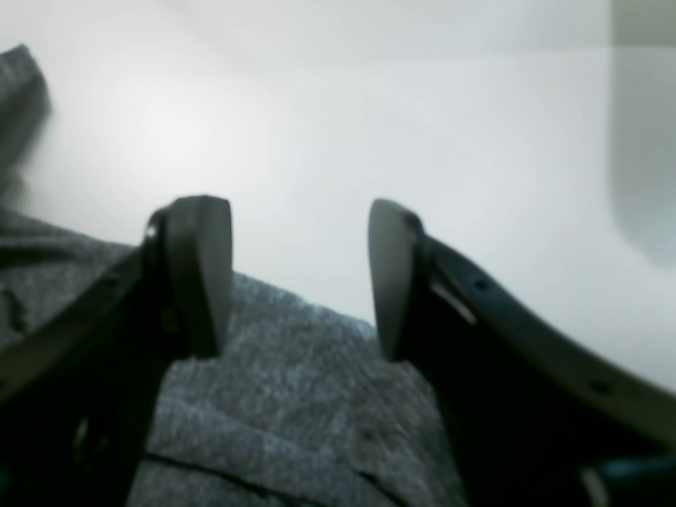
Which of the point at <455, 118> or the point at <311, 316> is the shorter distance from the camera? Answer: the point at <311, 316>
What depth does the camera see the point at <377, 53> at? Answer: 25.6 centimetres
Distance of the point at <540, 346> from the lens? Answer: 6.4 centimetres
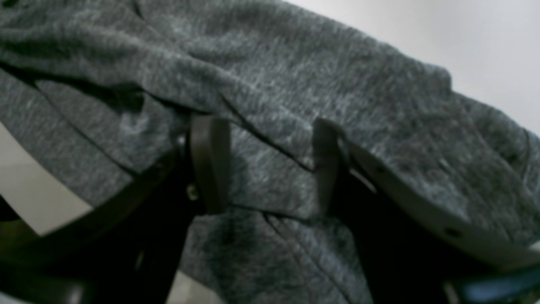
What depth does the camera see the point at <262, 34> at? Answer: 13.0 centimetres
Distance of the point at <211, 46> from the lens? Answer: 13.0 centimetres
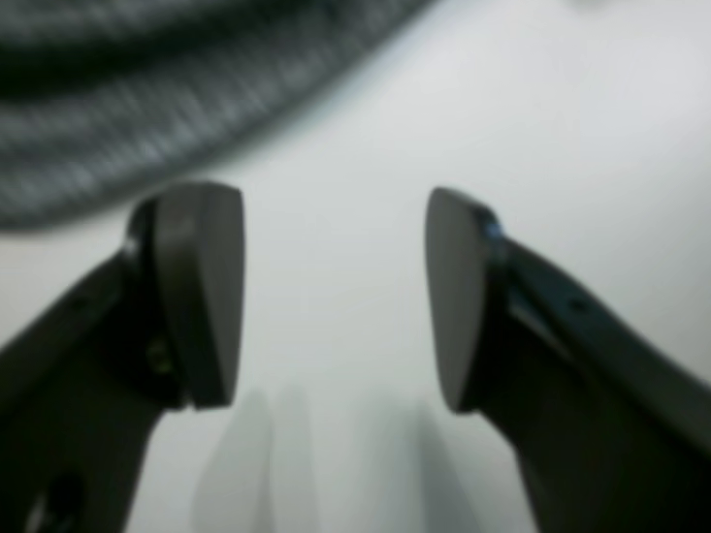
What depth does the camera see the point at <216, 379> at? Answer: 8.8 centimetres
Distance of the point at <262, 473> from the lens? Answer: 17.5 centimetres
